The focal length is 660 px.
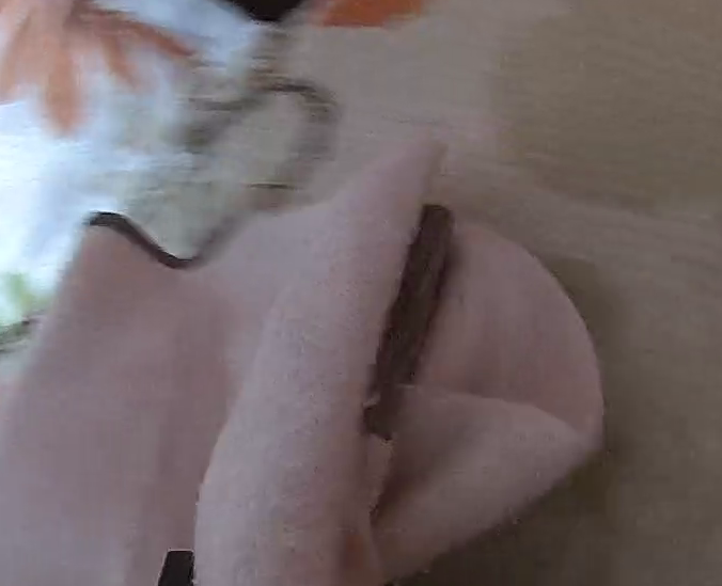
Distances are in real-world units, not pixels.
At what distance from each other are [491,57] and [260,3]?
0.720ft

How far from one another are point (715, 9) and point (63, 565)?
0.819ft

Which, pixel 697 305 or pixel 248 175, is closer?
pixel 697 305

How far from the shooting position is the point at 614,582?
0.447 ft

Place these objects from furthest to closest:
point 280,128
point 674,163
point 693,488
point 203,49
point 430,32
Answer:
point 203,49
point 280,128
point 430,32
point 674,163
point 693,488

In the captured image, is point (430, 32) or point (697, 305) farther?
point (430, 32)

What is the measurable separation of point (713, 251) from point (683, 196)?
19 millimetres

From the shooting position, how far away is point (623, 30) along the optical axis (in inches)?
7.70

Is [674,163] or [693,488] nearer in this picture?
[693,488]

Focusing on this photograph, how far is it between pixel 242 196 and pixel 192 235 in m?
0.041

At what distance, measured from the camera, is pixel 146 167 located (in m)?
0.388

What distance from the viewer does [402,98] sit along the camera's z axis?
0.259 meters

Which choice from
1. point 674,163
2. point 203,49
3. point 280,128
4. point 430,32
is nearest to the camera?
point 674,163

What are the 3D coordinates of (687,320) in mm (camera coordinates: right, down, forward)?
(83, 4, 152)

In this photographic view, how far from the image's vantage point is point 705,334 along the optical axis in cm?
14.8

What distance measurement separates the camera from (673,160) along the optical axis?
0.558ft

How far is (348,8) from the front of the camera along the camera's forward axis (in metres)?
0.328

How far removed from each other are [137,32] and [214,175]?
10.9 cm

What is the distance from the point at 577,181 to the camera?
189mm

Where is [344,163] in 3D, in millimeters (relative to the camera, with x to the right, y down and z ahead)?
(-6, -53, 267)

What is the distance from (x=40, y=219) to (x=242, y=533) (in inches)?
14.25

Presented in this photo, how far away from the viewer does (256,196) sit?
30.6 centimetres

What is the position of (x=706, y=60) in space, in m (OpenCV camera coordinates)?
(0.105, -0.073, 0.171)
